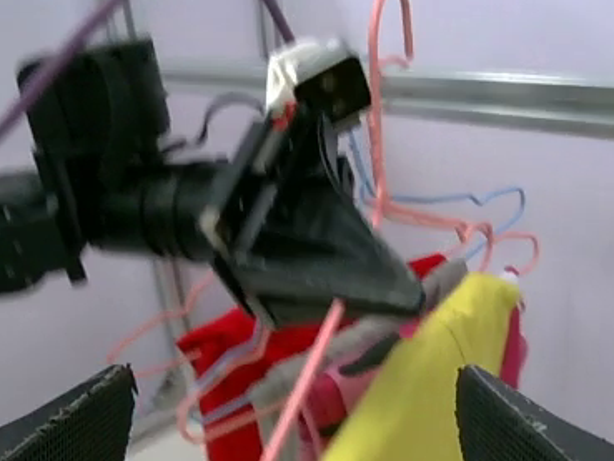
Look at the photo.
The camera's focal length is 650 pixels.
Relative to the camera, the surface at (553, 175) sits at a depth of seventy-five centimetres.
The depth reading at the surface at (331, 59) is thirty-seven centimetres.
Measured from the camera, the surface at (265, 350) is fifty-four centimetres away.
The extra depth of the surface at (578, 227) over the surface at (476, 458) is sixty-one centimetres.
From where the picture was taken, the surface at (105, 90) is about thirty-three centimetres away.
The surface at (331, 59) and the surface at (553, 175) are forty-seven centimetres apart.
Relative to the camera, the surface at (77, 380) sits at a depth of ninety-two centimetres.
